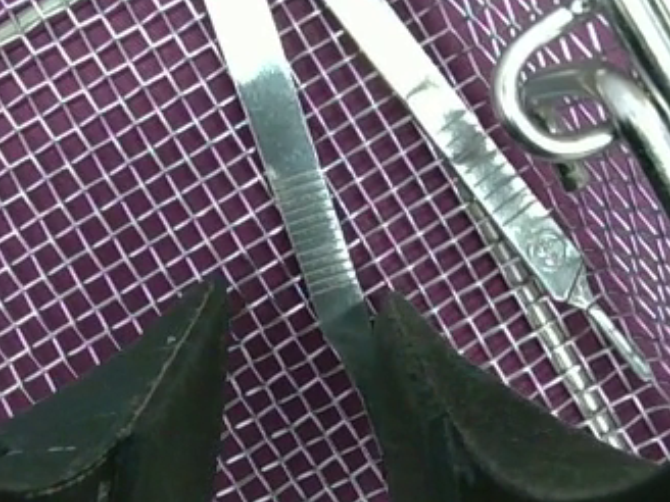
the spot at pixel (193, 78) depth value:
15 cm
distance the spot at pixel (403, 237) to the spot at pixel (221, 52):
5 cm
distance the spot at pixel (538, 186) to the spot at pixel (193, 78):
7 cm
